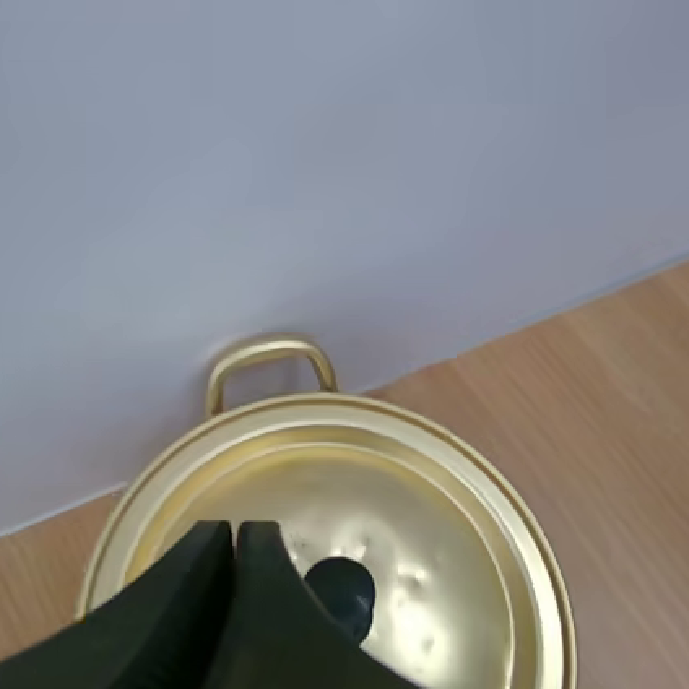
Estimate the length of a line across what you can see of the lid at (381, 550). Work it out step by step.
Physical span ~ 16.3 cm
Edge pixels: (153, 461), (571, 625)
Span in pixels = sqrt((571 - 153)**2 + (625 - 461)**2) = 449 px
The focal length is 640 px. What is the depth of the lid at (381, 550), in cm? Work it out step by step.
Distance = focal length * physical span / span in pixels = 640 * 16.3 / 449 = 23.2 cm
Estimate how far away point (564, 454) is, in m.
0.340
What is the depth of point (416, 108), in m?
0.188
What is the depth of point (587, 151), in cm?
25.3
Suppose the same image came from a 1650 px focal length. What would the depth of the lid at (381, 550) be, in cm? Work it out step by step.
Distance = focal length * physical span / span in pixels = 1650 * 16.3 / 449 = 59.9 cm
